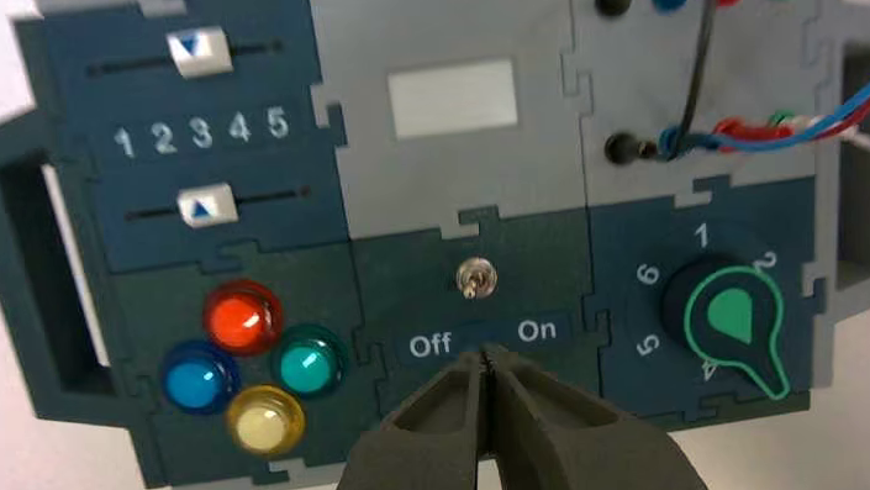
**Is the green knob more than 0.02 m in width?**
Yes

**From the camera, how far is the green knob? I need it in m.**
0.218 m

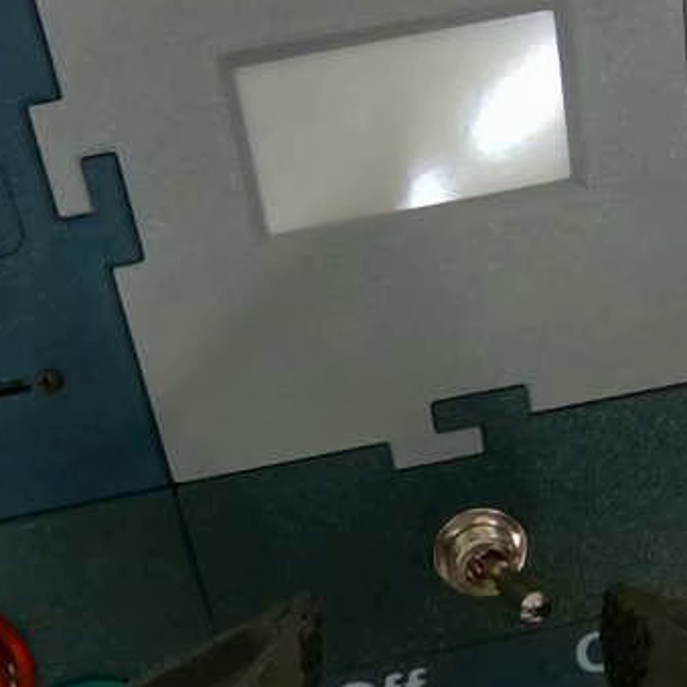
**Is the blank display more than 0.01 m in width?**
Yes

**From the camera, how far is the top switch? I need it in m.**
0.157 m

